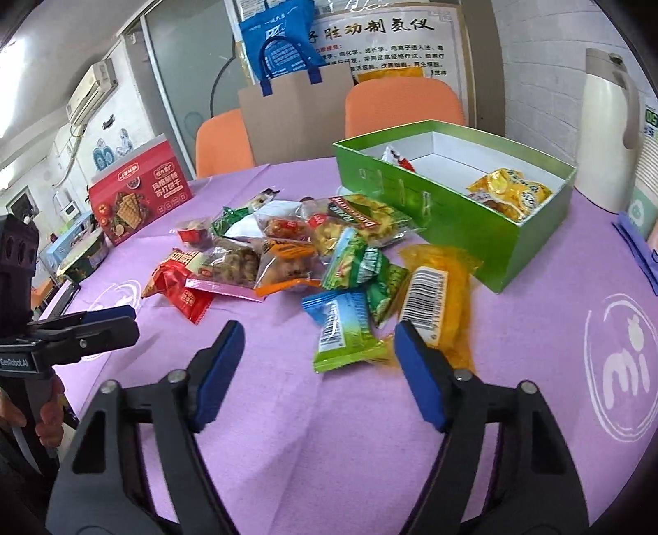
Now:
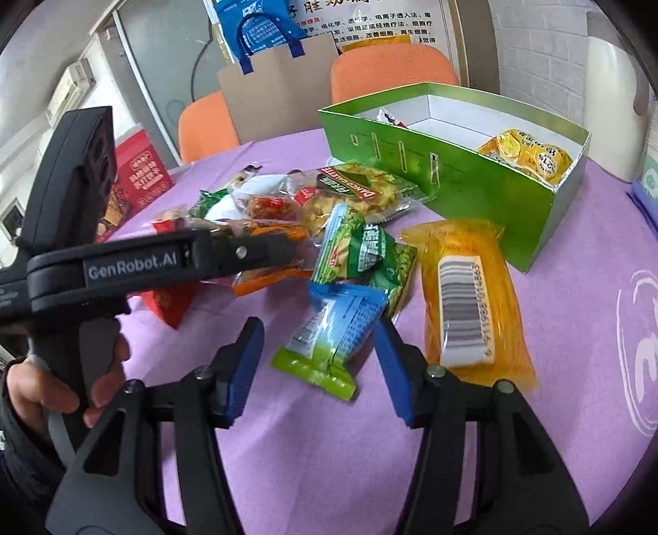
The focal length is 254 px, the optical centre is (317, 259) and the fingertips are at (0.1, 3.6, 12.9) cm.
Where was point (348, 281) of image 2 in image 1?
[349, 290]
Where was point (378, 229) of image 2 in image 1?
[377, 251]
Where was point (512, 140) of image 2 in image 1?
[500, 178]
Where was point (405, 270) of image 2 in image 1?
[395, 286]
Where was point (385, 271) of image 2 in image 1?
[378, 285]
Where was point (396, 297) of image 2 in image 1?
[385, 307]
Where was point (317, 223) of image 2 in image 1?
[325, 245]
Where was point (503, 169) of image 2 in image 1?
[481, 209]
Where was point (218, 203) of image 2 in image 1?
[240, 221]
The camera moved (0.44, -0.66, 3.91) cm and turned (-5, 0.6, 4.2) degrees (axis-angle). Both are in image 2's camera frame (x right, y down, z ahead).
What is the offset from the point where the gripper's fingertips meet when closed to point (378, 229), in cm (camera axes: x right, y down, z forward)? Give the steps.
Same point in image 1: (377, 251)
Lens distortion: small
Corrected for the turn = (377, 251) rotated by (5, -0.6, -4.2) degrees = (373, 224)
Parallax in x = 373 − 378 = -5 px, too small to triangulate
Depth by eye ≈ 14.7 cm
Right of the camera = (x − centre x) × depth ÷ focal length = (378 − 317) × 14.7 ÷ 254 = 3.5 cm
Down from the camera = (y − centre y) × depth ÷ focal length = (229 − 259) × 14.7 ÷ 254 = -1.7 cm
Offset = (right, down, depth) − fingertips = (3.5, -1.7, 14.7) − (0.1, 3.6, 12.9) = (3.4, -5.3, 1.8) cm
Between the fingers? no
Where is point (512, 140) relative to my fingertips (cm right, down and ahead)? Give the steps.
Same point in image 1: (500, 178)
Lens distortion: too large to triangulate
Depth by eye ≈ 17.8 cm
Right of the camera ≈ 19.7 cm
Down from the camera ≈ -12.0 cm
Offset = (right, down, depth) − fingertips = (19.7, -12.0, 17.8) − (0.1, 3.6, 12.9) = (19.6, -15.6, 4.9) cm
Between the fingers? no
